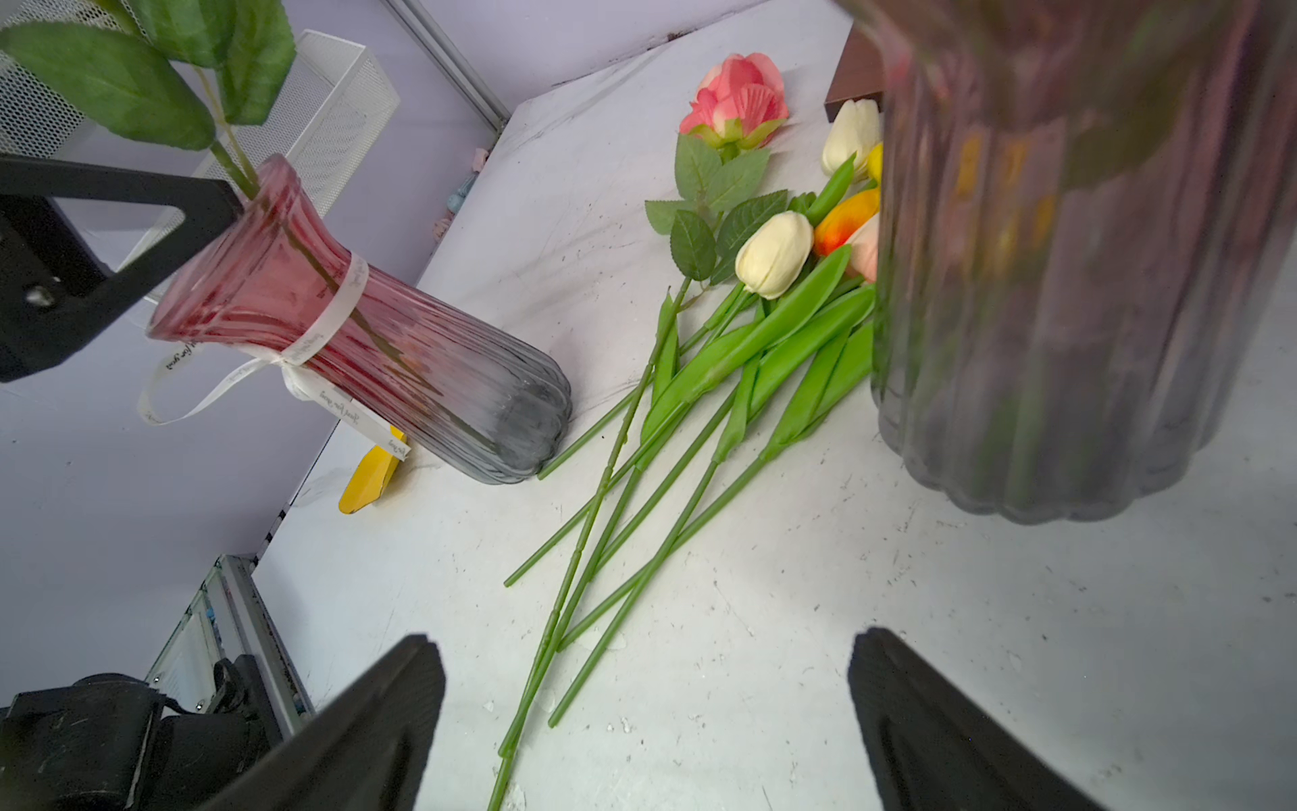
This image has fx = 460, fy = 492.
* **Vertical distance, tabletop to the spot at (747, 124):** 1 in
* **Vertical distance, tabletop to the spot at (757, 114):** 1 in
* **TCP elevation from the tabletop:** 6 in
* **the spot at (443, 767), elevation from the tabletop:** 0 in
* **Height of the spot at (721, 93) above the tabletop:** 2 in
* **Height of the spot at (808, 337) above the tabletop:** 1 in
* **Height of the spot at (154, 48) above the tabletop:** 10 in
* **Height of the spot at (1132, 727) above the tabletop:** 0 in
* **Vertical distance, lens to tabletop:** 9 in
